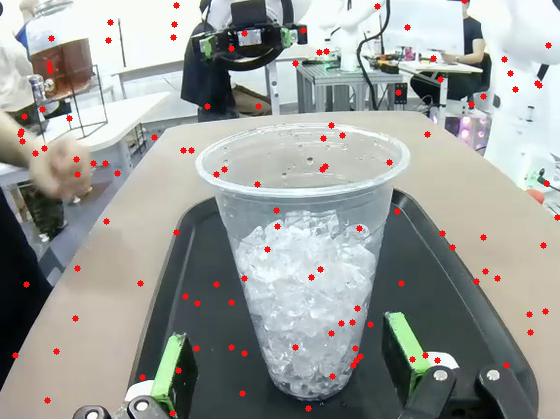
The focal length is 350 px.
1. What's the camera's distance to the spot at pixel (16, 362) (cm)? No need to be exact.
Around 22 centimeters.
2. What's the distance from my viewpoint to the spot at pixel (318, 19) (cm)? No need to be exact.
Around 281 centimeters.
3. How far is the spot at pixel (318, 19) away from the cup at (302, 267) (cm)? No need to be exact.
Around 319 centimeters.
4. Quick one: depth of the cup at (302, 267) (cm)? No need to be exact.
Around 14 centimeters.
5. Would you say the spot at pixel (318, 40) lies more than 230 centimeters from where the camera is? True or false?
True.
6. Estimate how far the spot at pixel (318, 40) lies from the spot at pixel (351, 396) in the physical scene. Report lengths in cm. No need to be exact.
Around 319 centimeters.
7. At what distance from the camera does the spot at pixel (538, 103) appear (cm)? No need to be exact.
Around 57 centimeters.
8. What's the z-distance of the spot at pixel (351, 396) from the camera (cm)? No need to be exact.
Around 20 centimeters.
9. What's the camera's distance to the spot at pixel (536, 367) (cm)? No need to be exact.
Around 20 centimeters.
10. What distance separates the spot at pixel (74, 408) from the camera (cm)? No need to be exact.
Around 19 centimeters.
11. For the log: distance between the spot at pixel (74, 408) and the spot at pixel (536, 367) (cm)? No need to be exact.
Around 34 centimeters.
